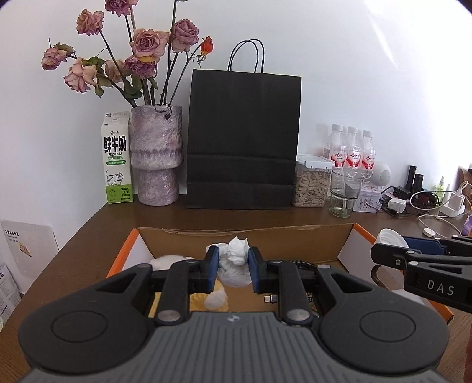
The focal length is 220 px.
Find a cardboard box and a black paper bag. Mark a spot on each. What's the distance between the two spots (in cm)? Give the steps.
Cardboard box: at (317, 244), depth ≈ 31.2 cm
Black paper bag: at (244, 117), depth ≈ 46.7 cm
Gap in the image plane ≈ 26.7 cm
Depth gap = 46.7 - 31.2 = 15.5 cm
Total distance = √(gap in the image plane² + depth gap²) = √(26.7² + 15.5²) = 30.9 cm
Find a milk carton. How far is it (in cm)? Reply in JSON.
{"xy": [115, 138], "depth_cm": 46.3}
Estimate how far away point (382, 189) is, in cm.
61.9
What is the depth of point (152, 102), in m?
0.43
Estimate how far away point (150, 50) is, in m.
0.32
